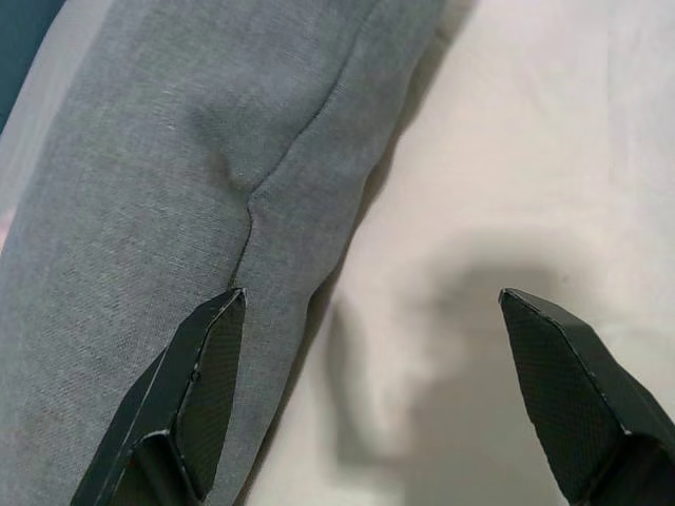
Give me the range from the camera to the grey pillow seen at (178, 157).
roughly 13.4 cm
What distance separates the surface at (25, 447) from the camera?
roughly 12.9 cm
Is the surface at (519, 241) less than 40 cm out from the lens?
yes
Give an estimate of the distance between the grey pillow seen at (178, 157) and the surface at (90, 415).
roughly 8.3 cm
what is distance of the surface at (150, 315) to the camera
roughly 13.0 cm
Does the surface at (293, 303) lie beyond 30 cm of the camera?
no
